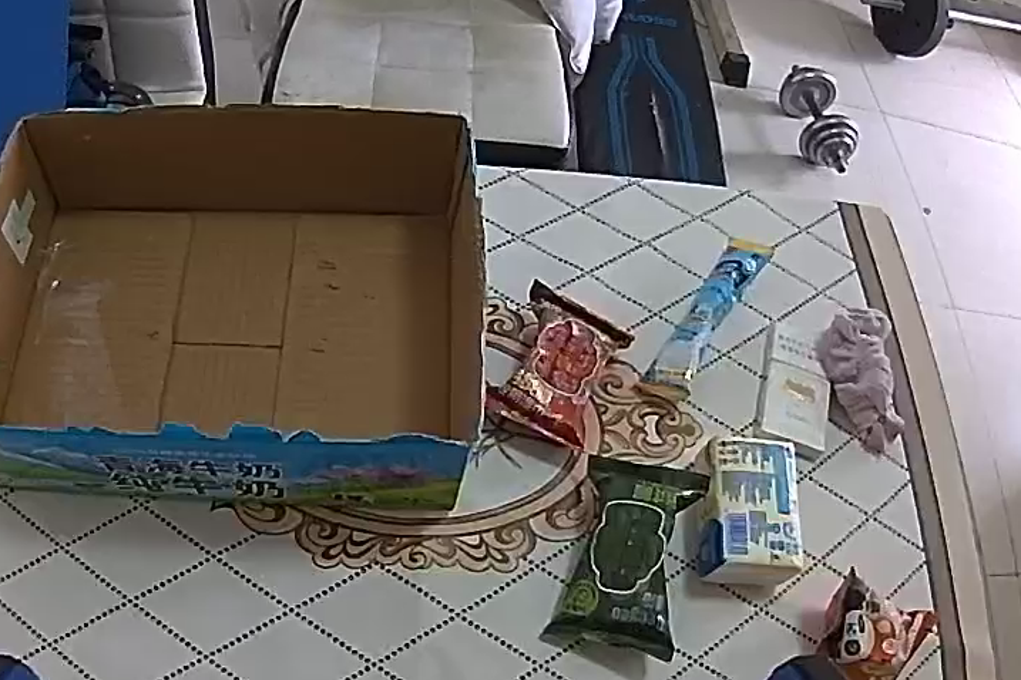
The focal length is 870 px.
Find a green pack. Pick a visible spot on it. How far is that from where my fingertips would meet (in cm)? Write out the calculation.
Where the fingertips would meet: pixel (400, 626), depth ≈ 13.1 cm
Green pack: pixel (621, 562), depth ≈ 51.4 cm
Ahead = object depth - fingertip depth = 51.4 - 13.1 = 38.3 cm
Right of the fingertips ≈ 13.4 cm
Down from the fingertips ≈ 6.4 cm
Total distance = sqrt(ahead^2 + right^2 + down^2) = sqrt(38.3^2 + 13.4^2 + 6.4^2) = 41.1 cm
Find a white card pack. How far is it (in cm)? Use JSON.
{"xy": [795, 399], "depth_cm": 60.1}
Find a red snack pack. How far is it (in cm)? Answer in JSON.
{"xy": [560, 363], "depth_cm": 59.1}
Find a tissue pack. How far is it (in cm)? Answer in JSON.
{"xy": [749, 527], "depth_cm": 52.0}
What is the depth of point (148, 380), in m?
0.59
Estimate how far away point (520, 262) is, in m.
0.66
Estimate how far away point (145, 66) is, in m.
1.09
